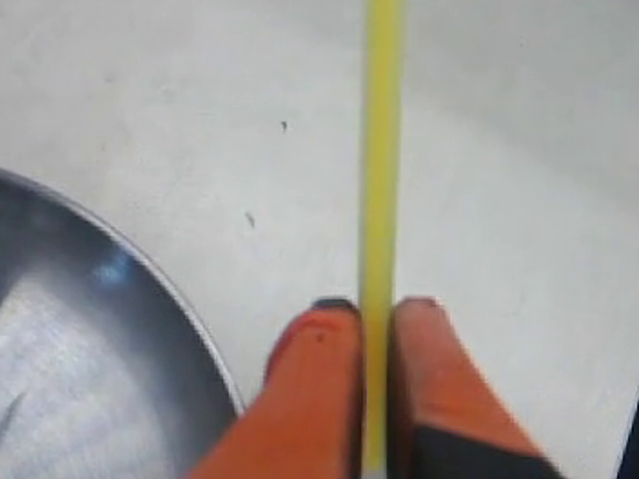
<question>The surface at <387, 320> vs the surface at <2, 469>: is the first one nearer the camera?</question>
<answer>Yep</answer>
<question>Which would the camera see as farther away: the surface at <630, 227> or the surface at <166, 365>?</question>
<answer>The surface at <630, 227></answer>
<question>What's the depth of the surface at <73, 200> in this frame?</question>
<answer>0.301 m</answer>
<question>So how far away from us is the surface at <580, 436> in this picture?</question>
<answer>0.319 m</answer>
<question>How far is the surface at <2, 469> from the surface at <166, 365>?</question>
<answer>0.054 m</answer>
<question>Quick check: how far is the surface at <325, 467> from the surface at <387, 320>?</question>
<answer>0.033 m</answer>
